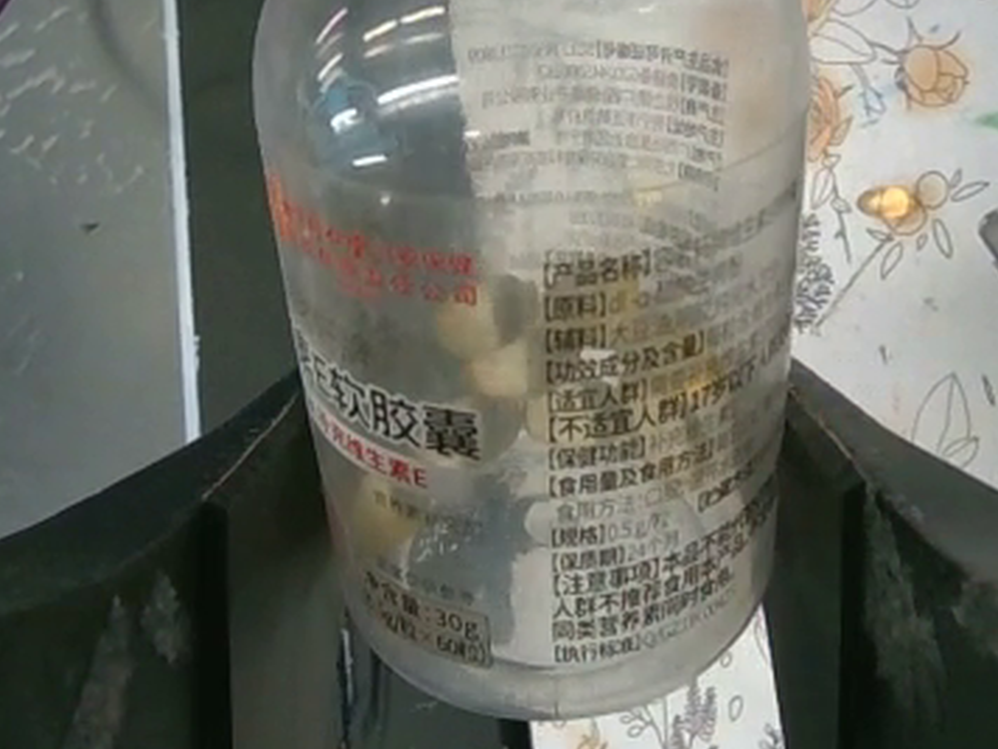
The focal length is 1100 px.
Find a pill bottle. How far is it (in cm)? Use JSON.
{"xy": [534, 71], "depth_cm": 8.0}
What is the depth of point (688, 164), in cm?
8.5
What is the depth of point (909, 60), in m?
0.308
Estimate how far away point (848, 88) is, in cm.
31.6
